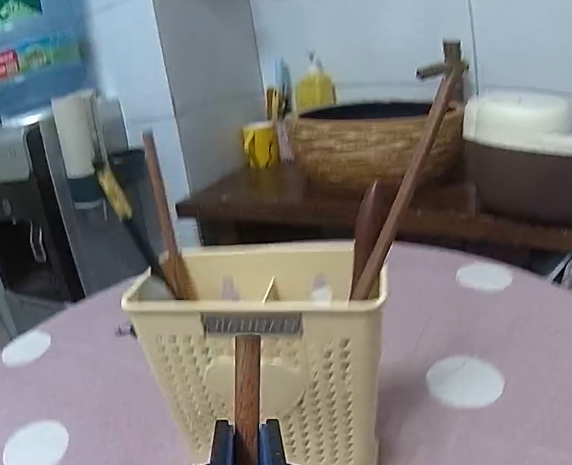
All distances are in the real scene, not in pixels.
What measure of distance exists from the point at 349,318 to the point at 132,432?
0.808 feet

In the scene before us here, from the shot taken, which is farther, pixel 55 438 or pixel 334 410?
pixel 55 438

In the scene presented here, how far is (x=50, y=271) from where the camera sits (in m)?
1.010

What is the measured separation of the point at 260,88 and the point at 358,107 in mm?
332

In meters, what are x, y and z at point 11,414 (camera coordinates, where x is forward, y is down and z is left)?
(0.384, 0.175, 0.277)

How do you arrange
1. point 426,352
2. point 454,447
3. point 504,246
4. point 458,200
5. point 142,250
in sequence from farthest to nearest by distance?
point 458,200 → point 504,246 → point 426,352 → point 454,447 → point 142,250

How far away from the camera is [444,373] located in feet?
1.256

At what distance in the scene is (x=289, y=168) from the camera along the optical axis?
1.139 meters

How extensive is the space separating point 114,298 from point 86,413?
239 mm

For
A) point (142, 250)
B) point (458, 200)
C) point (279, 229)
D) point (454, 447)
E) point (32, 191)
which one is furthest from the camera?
point (279, 229)

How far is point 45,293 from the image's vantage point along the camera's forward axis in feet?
3.375

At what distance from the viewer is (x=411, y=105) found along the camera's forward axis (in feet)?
3.431

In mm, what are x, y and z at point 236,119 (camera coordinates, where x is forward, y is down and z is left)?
(1199, -300, 124)

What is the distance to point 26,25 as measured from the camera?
81.7cm

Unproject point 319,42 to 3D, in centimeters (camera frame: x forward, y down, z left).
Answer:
(118.9, -51.9, -9.6)

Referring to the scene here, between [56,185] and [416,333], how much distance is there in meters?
0.779

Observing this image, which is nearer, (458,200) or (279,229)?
(458,200)

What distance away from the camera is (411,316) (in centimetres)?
47.8

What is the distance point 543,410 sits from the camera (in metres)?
0.321

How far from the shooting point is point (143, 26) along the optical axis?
0.928 metres

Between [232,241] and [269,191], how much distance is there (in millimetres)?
132

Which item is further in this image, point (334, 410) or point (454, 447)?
point (454, 447)

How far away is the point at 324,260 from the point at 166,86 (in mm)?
819
